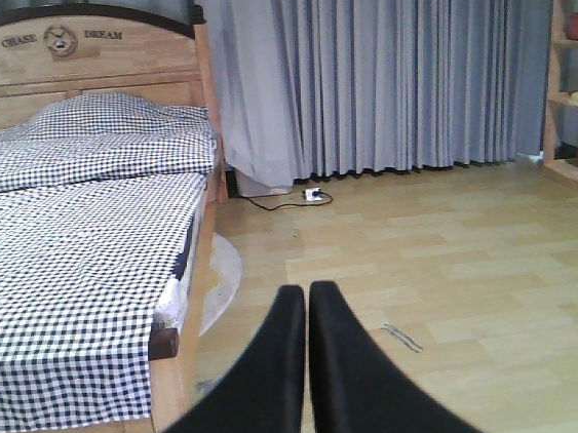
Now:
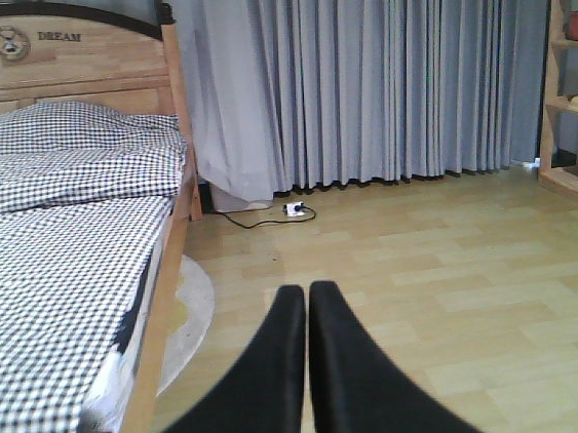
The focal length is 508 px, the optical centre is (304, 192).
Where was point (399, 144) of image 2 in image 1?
[411, 136]
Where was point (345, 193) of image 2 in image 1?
[360, 181]
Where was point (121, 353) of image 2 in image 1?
[178, 280]
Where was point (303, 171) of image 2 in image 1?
[321, 161]
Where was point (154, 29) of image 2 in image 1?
[187, 28]
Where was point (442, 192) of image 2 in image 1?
[451, 181]
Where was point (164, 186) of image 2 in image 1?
[200, 164]
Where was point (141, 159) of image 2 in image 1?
[179, 141]
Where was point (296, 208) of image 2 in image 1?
[314, 194]
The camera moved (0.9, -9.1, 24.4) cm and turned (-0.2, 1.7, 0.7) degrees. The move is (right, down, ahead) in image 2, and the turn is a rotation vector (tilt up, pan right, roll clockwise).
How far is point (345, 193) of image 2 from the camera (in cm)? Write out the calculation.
Same point in image 1: (360, 181)
Lens distortion: small
Without the rotation = (360, 181) rotated by (0.2, -1.7, -0.7) degrees = (345, 179)
Disparity in y = 179 - 193 = -14 px
Pixels from centre = 179 - 192 = -13 px
Depth = (focal length · move down - pixels from centre · move ahead) / disparity = (508 · (-9.1) - (-13) · 24.4) / (-14) = (-4622.8 - (-317.2)) / (-14) = -4305.6 / (-14) = 307.5 cm
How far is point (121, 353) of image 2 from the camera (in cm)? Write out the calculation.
Same point in image 1: (178, 280)
Lens distortion: small
Without the rotation = (178, 280) rotated by (0.2, -1.7, -0.7) degrees = (163, 280)
Disparity in y = 280 - 353 = -73 px
Pixels from centre = 280 - 192 = 88 px
Depth = (focal length · move down - pixels from centre · move ahead) / disparity = (508 · (-9.1) - 88 · 24.4) / (-73) = (-4622.8 - 2147.2) / (-73) = -6770 / (-73) = 92.7 cm
